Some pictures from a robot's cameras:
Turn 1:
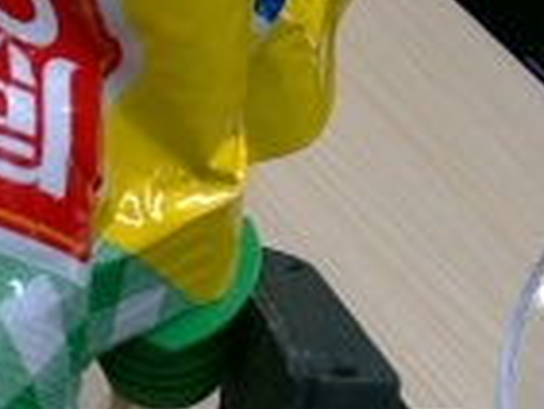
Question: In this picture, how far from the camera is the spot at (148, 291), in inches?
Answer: 3.3 inches.

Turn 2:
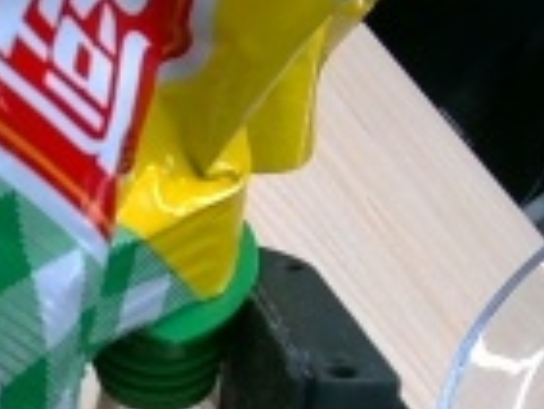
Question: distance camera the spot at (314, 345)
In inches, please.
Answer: 3.3 inches.

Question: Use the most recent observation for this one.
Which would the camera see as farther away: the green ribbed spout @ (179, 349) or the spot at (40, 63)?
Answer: The green ribbed spout @ (179, 349).

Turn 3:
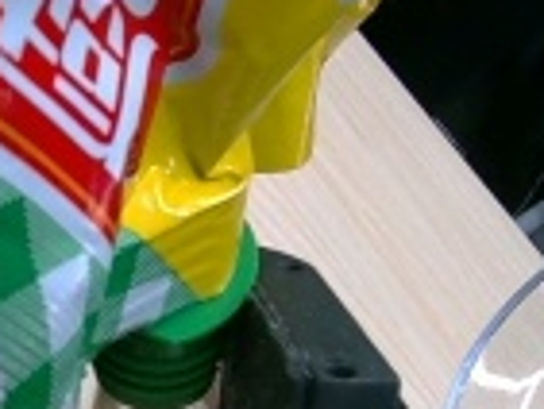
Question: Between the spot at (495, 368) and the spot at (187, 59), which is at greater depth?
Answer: The spot at (495, 368).

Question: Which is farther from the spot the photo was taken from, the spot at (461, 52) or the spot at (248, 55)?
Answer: The spot at (461, 52).

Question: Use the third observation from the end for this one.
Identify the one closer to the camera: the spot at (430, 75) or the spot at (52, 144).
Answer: The spot at (52, 144).

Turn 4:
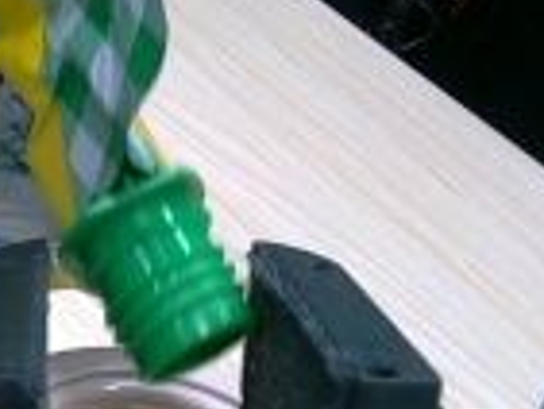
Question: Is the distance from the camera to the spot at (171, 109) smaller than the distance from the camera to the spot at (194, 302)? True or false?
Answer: False.

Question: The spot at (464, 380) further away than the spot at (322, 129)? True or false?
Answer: False.

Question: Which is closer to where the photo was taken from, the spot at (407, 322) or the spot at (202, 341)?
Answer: The spot at (202, 341).

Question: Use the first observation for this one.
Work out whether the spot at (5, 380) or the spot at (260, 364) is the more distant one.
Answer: The spot at (260, 364).

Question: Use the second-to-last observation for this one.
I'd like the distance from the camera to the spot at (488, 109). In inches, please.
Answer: 79.5 inches.

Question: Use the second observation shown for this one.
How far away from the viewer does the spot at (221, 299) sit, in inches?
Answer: 3.6 inches.

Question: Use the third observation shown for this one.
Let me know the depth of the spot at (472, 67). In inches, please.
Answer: 73.4 inches.

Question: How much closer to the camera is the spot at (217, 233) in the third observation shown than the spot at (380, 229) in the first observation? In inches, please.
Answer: 10.6 inches.

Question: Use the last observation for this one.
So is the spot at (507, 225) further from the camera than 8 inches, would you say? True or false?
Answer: True.

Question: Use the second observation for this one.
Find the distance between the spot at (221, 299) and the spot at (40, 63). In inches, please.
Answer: 1.4 inches.

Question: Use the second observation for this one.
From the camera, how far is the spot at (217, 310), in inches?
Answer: 3.6 inches.

